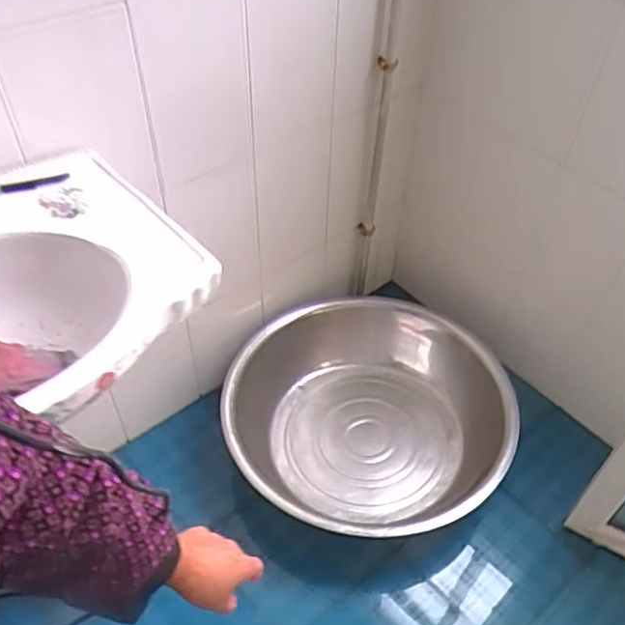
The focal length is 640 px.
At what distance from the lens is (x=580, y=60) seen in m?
1.062

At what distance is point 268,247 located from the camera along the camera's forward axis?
1.527 meters

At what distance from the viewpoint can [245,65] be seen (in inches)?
42.72

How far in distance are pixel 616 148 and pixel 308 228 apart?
2.129 feet

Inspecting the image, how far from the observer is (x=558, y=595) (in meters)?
1.183

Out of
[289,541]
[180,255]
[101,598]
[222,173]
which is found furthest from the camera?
[289,541]

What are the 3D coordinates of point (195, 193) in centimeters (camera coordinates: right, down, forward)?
(-19.7, -19.7, 116.7)

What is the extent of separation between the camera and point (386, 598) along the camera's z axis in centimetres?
118.5

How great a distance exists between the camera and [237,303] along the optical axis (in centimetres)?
146.1

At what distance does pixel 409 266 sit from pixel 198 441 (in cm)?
68.3

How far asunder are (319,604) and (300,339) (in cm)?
59.7

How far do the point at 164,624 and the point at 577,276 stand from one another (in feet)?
3.705

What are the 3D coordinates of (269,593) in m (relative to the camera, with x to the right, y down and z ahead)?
(-0.087, 0.561, 1.212)

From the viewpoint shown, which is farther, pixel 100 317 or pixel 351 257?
pixel 351 257

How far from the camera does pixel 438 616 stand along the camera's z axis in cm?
117.1

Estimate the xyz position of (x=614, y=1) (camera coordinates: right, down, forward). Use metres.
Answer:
(0.429, -0.432, 0.945)

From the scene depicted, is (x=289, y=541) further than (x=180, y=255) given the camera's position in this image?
Yes

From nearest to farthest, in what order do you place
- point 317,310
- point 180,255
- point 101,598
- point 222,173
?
point 101,598 < point 180,255 < point 222,173 < point 317,310

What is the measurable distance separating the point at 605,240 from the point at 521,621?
0.795 meters

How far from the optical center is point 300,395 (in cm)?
150.0

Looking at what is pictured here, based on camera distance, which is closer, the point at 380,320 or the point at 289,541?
the point at 289,541

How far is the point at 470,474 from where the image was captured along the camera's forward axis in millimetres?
1335

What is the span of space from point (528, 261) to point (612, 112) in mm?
423
